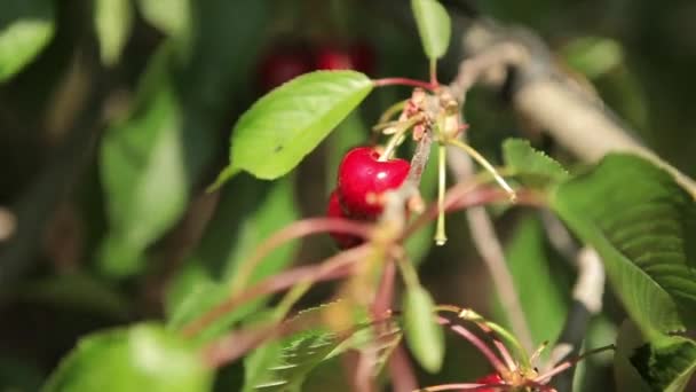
At its longest, the reddish stem seen at <284, 283> measures roughly 2 inches.
Between the green leaf seen at <143, 170> and the reddish stem seen at <284, 283>, the object deeper in the scene is the green leaf.
